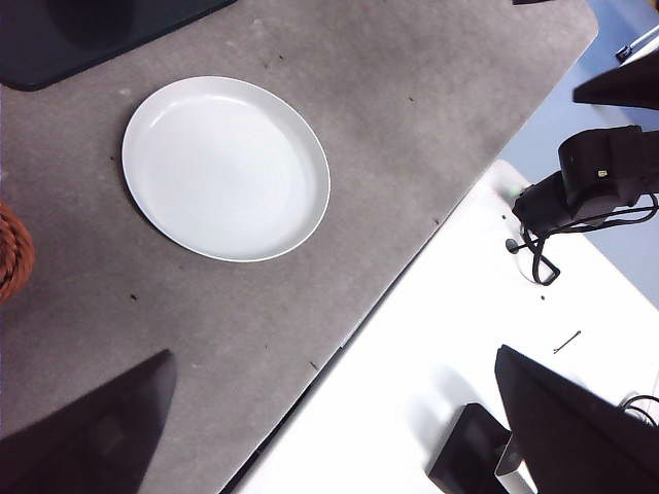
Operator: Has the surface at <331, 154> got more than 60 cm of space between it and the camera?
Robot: Nope.
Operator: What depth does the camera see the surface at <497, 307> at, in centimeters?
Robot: 51.8 cm.
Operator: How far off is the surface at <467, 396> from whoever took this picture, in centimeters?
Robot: 46.4 cm.
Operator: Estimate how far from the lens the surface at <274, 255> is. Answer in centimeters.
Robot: 41.8 cm.
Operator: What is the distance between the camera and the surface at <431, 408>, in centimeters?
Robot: 44.3 cm.
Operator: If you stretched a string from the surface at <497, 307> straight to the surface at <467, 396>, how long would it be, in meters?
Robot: 0.109 m.
